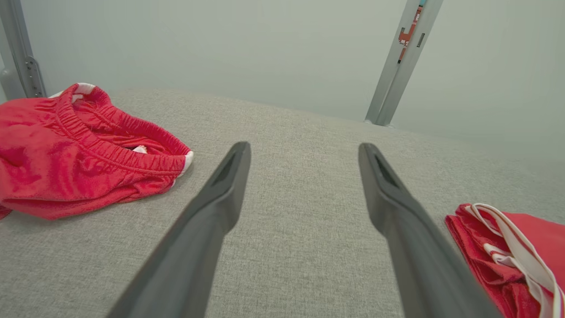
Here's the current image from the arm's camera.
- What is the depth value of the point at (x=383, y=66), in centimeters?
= 67.6
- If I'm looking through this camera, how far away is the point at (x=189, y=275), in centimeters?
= 6.4
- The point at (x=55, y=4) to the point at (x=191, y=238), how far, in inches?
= 35.3
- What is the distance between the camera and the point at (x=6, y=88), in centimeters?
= 64.5
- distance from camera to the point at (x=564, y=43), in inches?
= 23.7
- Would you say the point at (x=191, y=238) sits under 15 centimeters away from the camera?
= yes
